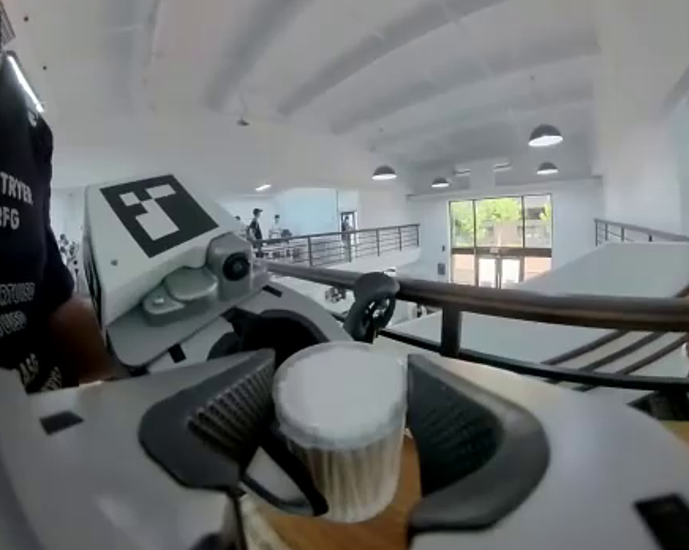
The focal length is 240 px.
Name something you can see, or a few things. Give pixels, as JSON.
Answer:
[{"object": "cotton swab container", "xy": [342, 446]}]

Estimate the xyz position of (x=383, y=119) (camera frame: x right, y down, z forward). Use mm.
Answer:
(842, -3284, 4369)

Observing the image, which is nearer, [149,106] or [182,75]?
[182,75]

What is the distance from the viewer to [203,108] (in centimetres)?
338.2

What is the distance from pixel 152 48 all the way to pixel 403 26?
3.10 metres

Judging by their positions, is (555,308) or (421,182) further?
(421,182)

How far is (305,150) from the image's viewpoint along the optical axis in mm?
4898

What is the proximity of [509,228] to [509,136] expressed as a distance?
2516 mm

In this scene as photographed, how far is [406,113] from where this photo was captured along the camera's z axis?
408.4 centimetres

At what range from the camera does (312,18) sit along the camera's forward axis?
72.49 inches

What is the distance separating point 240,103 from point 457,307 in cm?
472.7

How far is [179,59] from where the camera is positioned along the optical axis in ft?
6.51

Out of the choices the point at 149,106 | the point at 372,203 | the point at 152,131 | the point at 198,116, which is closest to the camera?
the point at 149,106

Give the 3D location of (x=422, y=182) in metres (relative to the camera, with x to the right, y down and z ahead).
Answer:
(2.108, -2.421, 5.866)

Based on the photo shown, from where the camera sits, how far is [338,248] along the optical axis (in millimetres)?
5836

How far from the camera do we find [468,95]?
3.33m

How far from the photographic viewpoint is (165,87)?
2.40 m

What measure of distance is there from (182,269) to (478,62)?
4.49m
